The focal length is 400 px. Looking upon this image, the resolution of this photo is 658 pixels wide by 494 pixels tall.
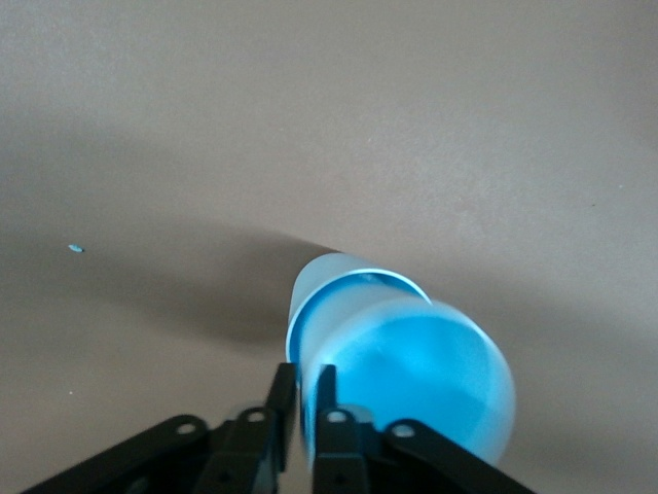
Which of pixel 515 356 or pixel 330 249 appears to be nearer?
pixel 330 249

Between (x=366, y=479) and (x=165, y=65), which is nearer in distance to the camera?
(x=366, y=479)

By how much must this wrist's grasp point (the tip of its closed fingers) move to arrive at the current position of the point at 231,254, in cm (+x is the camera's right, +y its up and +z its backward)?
(-5.3, 6.0, -8.6)

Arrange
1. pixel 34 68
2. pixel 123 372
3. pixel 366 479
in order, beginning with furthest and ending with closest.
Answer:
pixel 123 372 > pixel 34 68 > pixel 366 479

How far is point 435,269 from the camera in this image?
0.899ft

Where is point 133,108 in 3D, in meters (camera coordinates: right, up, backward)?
(-0.113, 0.081, -0.224)

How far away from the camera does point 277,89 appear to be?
9.21 inches

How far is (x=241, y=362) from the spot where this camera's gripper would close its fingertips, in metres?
0.115

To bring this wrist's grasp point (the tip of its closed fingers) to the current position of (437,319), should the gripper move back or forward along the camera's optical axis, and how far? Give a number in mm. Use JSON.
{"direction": "forward", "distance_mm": 34}

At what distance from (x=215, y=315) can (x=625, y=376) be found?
0.324m

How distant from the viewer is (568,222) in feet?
0.926

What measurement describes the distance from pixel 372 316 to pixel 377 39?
169mm

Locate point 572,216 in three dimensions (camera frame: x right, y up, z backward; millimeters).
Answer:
(171, 25, -282)

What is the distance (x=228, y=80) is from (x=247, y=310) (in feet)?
0.460

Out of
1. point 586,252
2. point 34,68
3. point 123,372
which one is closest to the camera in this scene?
point 34,68

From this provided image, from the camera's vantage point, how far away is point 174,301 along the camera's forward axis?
0.251 m

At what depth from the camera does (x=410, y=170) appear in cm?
25.7

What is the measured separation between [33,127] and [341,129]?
17.3 centimetres

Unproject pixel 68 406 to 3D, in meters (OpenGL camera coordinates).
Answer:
(-0.170, -0.099, -0.254)

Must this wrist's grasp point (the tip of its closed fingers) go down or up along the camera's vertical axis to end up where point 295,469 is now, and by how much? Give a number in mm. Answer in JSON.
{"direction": "down", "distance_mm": 98}

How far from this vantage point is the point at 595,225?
0.940 feet

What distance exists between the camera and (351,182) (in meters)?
0.253

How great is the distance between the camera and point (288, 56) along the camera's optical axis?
9.11 inches

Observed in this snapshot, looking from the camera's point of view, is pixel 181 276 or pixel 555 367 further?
pixel 555 367

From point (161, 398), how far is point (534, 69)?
1.068ft

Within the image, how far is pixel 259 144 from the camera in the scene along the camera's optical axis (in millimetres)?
239

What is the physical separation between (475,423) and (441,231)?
0.138 m
